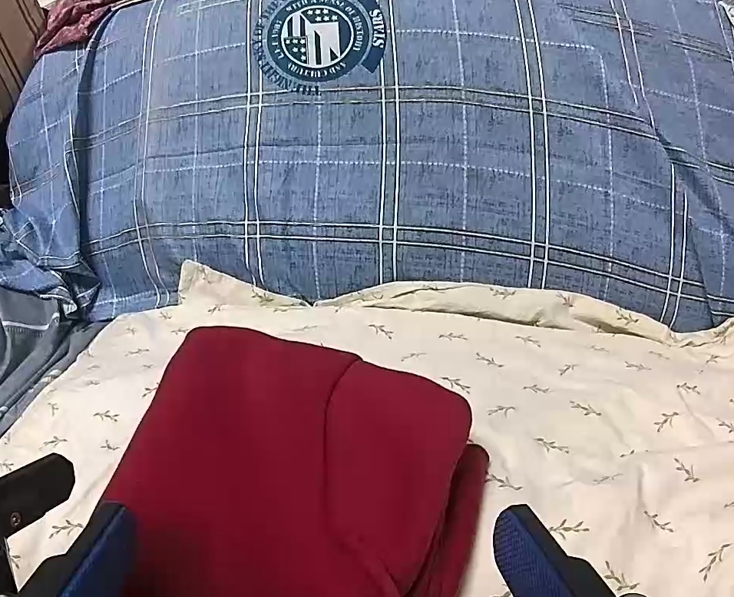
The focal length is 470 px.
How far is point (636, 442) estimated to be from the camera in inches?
11.55

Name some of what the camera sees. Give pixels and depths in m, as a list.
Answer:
- cream leaf-print sheet (686, 463): 0.256 m
- folded red garment (289, 539): 0.177 m

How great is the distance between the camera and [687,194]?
15.85 inches

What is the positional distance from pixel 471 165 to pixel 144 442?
39.1cm

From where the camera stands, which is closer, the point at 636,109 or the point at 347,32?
the point at 636,109

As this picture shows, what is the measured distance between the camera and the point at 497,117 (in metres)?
0.457

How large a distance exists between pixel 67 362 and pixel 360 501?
405 millimetres

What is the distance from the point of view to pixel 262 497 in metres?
0.198

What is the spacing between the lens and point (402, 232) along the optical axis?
482mm

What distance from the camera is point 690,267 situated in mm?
413

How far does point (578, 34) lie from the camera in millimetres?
423

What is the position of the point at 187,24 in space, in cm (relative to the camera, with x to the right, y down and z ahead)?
(-21.5, -36.6, 51.0)

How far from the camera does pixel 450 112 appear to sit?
464 mm

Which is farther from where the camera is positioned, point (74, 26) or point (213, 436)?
point (74, 26)

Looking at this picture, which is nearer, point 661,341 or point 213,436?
point 213,436

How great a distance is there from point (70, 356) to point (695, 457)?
0.592m

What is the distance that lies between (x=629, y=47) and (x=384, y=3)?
0.903ft

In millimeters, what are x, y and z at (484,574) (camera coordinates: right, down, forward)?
(65, 139, 210)
